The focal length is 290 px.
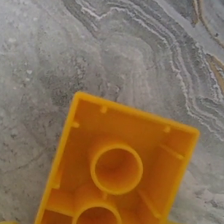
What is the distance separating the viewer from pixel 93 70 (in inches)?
3.50

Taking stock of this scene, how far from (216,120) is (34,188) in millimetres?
63

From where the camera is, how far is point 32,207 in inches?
3.57

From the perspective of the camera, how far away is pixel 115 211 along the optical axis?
0.071m

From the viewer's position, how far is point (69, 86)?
0.088 metres

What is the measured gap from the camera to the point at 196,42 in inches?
3.65

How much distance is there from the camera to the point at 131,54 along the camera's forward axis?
0.090m

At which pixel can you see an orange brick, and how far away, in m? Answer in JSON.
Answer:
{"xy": [112, 190], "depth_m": 0.070}

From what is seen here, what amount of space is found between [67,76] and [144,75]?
24 millimetres

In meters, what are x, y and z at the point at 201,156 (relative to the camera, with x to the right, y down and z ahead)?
(0.029, 0.015, 0.097)

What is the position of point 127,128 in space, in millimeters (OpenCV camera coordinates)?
(4, 5, 78)

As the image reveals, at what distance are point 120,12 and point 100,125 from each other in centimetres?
3.6

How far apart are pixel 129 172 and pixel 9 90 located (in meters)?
0.044

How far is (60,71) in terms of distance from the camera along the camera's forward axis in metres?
0.087

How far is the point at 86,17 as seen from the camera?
8.7 cm
